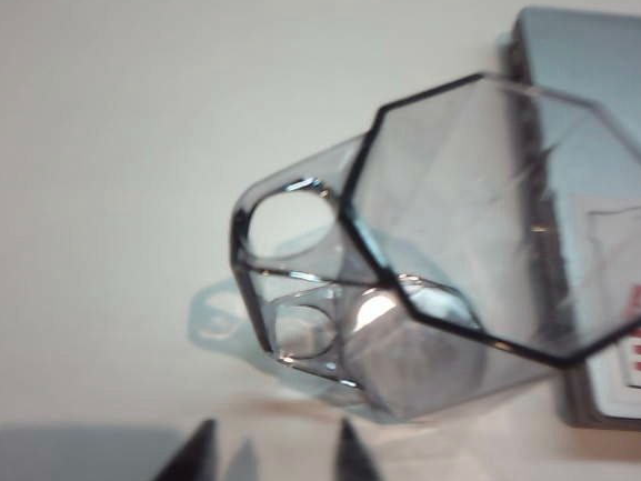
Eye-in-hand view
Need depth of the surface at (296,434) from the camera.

around 186 millimeters

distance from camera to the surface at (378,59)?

around 288 millimeters

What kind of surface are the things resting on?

A plain, whitish surface

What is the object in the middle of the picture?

A clear plastic mug

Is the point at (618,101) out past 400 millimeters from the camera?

no

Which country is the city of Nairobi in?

Kenya

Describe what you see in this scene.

A transparent, angular mug with a handle is in the middle of the view, on a pale surface. A grey, box-like object with a red and white label is at the right, partly behind the mug. Blurry dark tips show at the bottom edge.

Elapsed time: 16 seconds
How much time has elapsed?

16 seconds

